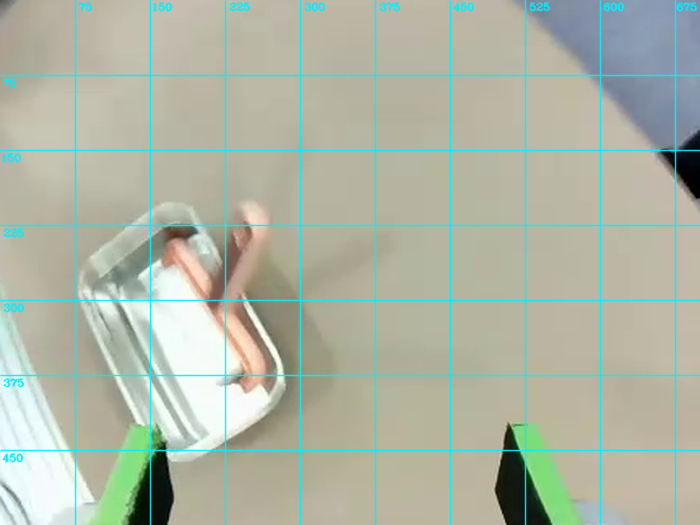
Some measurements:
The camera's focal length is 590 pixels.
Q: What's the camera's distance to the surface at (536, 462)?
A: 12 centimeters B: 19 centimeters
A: A
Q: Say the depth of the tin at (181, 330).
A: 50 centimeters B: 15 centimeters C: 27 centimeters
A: A
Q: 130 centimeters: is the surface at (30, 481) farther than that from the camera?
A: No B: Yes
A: A
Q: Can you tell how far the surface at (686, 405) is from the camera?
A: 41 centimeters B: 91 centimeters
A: A
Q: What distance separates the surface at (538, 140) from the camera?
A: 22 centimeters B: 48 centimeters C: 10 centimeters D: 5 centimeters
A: B
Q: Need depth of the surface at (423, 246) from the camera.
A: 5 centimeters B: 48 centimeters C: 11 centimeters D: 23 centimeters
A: B
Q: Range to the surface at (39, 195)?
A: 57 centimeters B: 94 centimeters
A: A
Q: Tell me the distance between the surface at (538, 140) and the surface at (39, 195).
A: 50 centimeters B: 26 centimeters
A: A
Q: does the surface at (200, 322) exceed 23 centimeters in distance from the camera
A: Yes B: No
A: A
